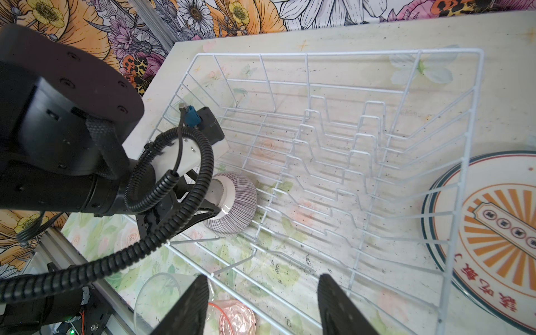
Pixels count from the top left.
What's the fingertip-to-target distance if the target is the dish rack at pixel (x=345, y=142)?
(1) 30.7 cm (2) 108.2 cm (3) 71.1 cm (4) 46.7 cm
(1) 30.7 cm
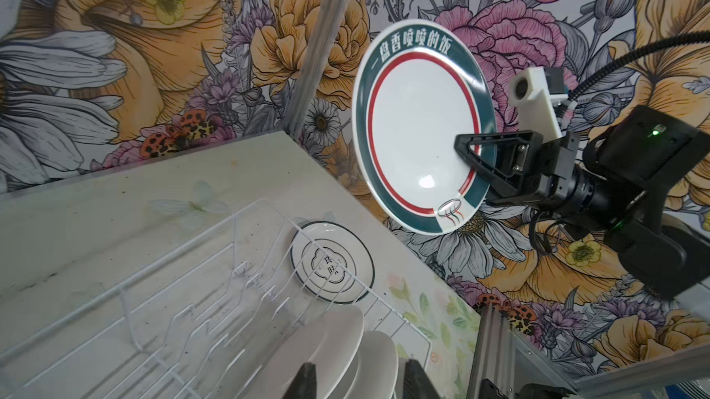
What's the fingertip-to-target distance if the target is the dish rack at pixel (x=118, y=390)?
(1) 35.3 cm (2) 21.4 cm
(1) 35.3 cm
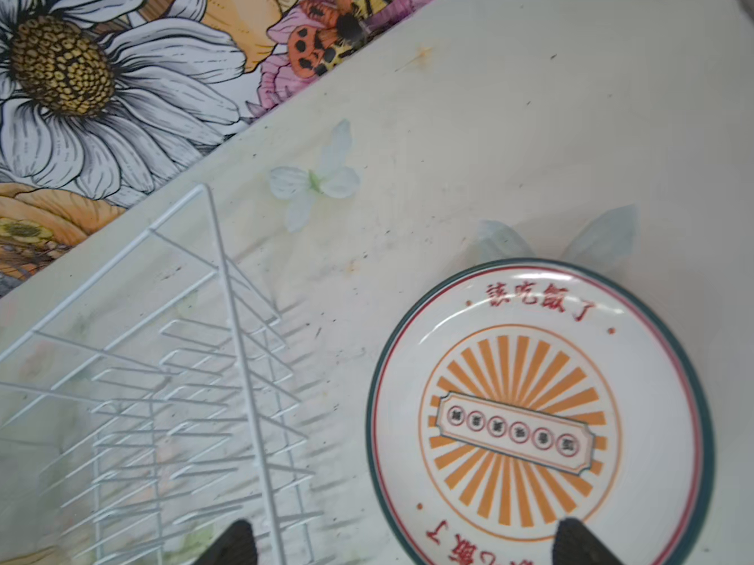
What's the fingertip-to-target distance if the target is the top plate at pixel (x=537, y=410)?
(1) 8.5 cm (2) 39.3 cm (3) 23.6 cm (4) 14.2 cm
(4) 14.2 cm
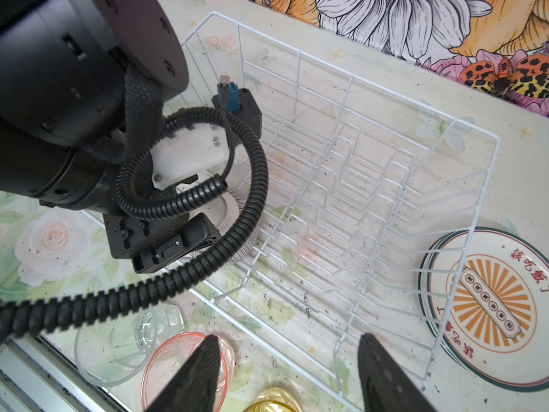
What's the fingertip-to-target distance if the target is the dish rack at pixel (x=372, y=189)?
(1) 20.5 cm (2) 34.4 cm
(2) 34.4 cm
